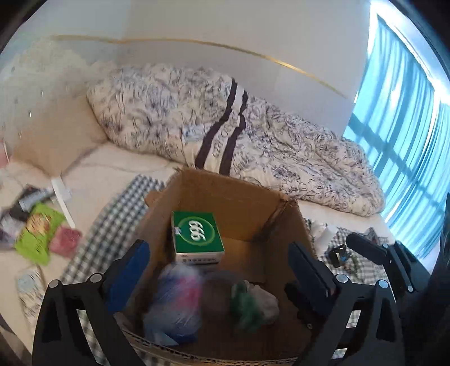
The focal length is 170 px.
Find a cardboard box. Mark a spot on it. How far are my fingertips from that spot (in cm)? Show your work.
Where the fingertips would meet: at (218, 238), depth ≈ 13.1 cm
Cardboard box: at (196, 236), depth ≈ 26.4 cm
Ahead = object depth - fingertip depth = 26.4 - 13.1 = 13.3 cm
Right of the fingertips ≈ -3.5 cm
Down from the fingertips ≈ 3.4 cm
Straight-line distance = √(ahead² + right² + down²) = √(13.3² + (-3.5)² + 3.4²) = 14.2 cm
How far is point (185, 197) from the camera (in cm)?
31.8
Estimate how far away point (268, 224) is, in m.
0.34
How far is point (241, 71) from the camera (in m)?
1.00
